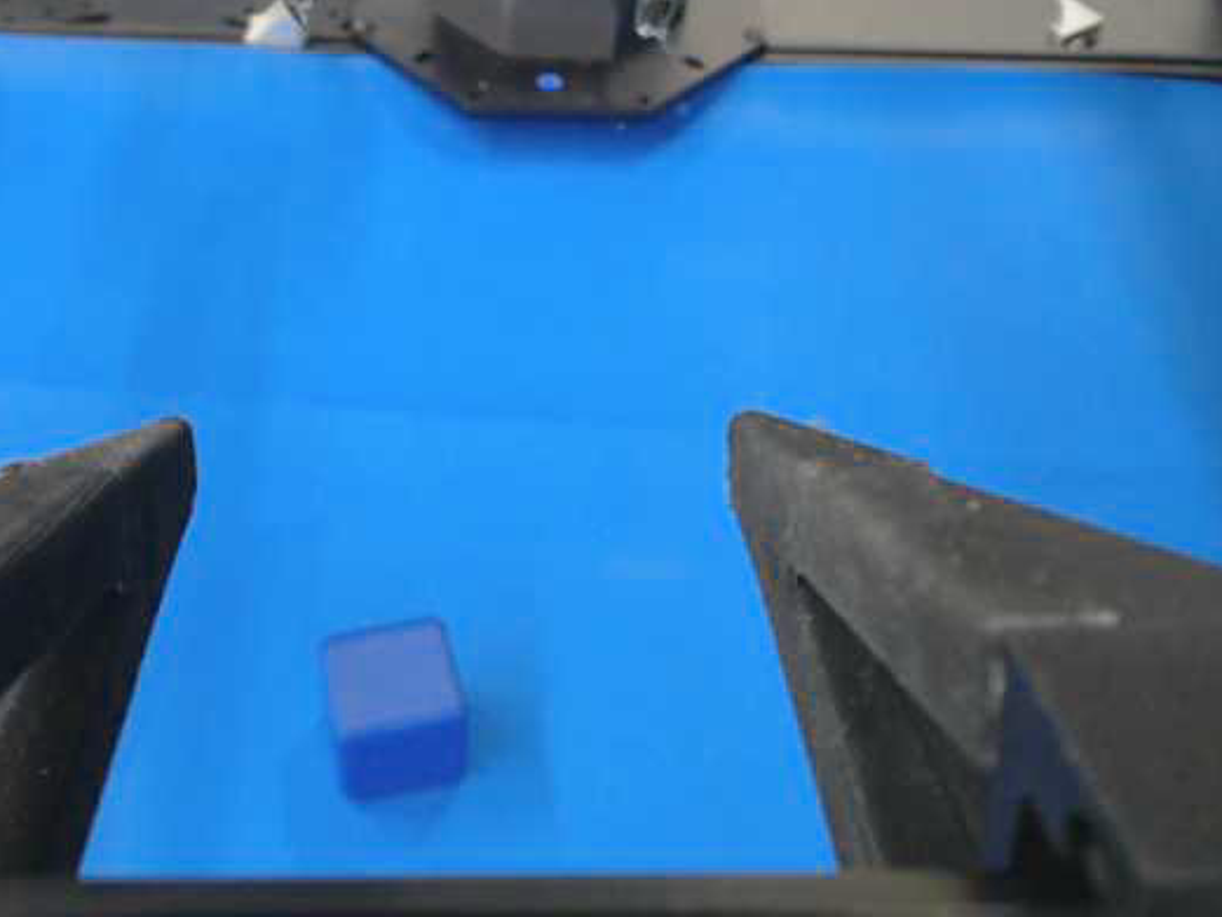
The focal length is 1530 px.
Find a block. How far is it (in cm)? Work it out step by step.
Location: (395, 709)
Edge pixels: (383, 626), (411, 790)
Size in pixels = √((411 − 383)² + (790 − 626)²) = 166 px
True size ≈ 5.4 cm
Distance = focal length × true size / size in pixels = 1530 × 5.4 / 166 = 49.8 cm
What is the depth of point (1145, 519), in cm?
56.0
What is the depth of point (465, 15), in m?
0.719
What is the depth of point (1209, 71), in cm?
73.1
